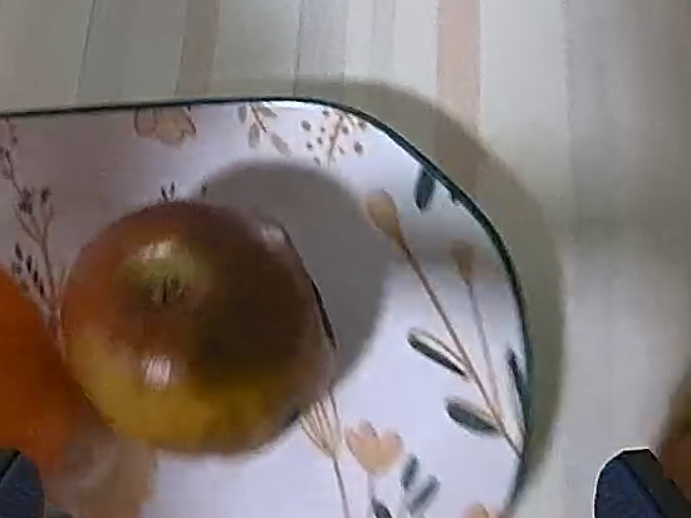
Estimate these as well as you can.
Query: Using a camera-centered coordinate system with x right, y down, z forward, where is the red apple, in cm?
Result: (-2.5, 1.5, 16.2)
